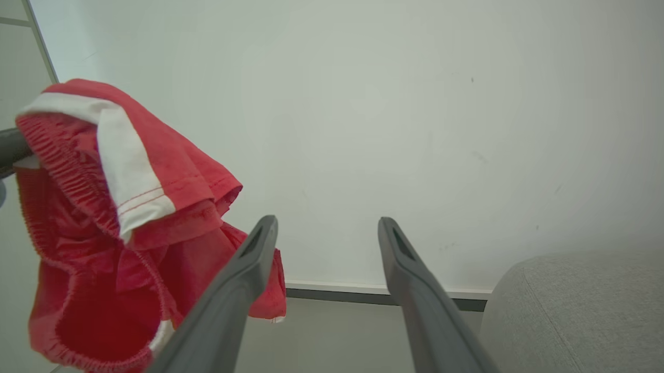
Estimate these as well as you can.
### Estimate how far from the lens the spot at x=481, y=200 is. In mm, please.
The depth is 590 millimetres.

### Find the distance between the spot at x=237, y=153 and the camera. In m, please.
0.723 metres.

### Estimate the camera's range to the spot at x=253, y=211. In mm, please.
That's 772 millimetres.

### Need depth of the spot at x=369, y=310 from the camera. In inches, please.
That's 29.7 inches.

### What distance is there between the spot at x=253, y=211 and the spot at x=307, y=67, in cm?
Looks like 42.6 centimetres.

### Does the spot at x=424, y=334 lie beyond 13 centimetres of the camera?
no

